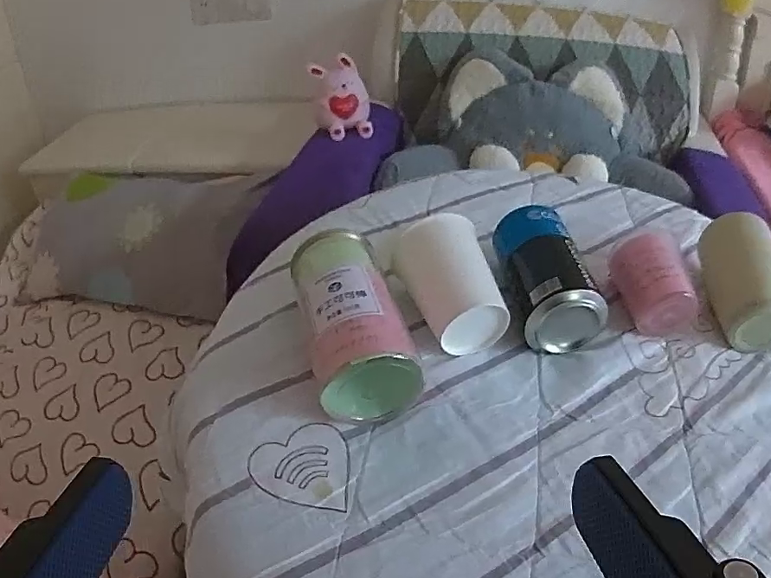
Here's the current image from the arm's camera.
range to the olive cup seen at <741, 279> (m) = 0.33
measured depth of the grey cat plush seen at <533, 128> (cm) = 92
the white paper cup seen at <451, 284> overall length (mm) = 101
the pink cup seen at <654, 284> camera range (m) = 0.35
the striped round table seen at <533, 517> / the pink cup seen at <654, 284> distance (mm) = 196
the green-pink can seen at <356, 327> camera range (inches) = 12
